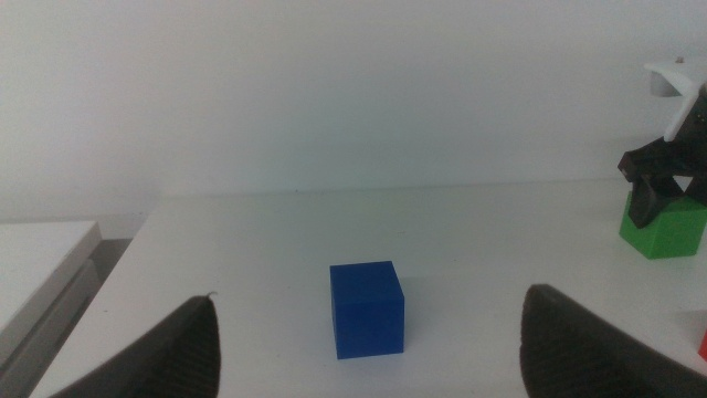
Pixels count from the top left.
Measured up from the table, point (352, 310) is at five centimetres.
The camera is twenty-seven centimetres above the table.
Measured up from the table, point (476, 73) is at fourteen centimetres.
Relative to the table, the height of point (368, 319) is four centimetres.
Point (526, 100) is eleven centimetres above the table.
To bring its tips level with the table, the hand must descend nineteen centimetres.
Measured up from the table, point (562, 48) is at seventeen centimetres.
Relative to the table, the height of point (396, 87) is thirteen centimetres.
